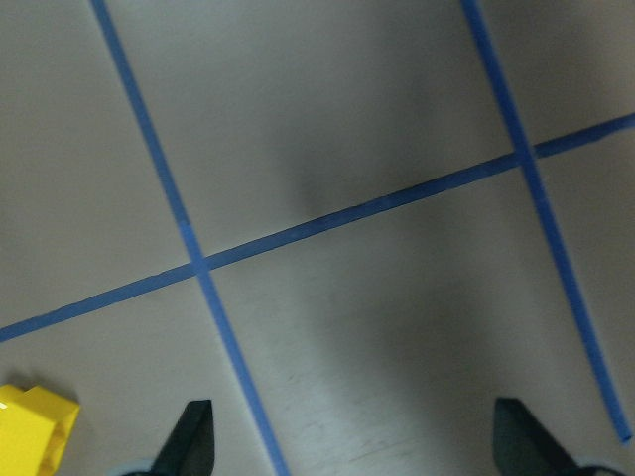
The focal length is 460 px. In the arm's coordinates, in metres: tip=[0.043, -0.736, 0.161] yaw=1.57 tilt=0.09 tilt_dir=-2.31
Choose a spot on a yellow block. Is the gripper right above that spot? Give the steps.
Yellow block: pixel (38, 418)
Where the gripper would land: (356, 309)
Error right in the image ≈ -0.219 m
Error up in the image ≈ -0.068 m
Image right, in the arm's axes = (cos(yaw), sin(yaw)) = (cos(1.57), sin(1.57)) = (0.001, 1.000)
Image up, in the arm's axes = (-sin(yaw), cos(yaw)) = (-1.000, 0.001)
Move = error right × image right + error up × image up = -0.219 × (0.001, 1.000) + (-0.068) × (-1.000, 0.001) = (0.068, -0.219) m
Goal = tip + move = (0.043, -0.736) + (0.068, -0.219) = (0.111, -0.955) m
Distance to move = √(0.068² + (-0.219)²) = 0.229 m
Lined up (within 0.02 m)? 0.229 ≥ 0.02, so no
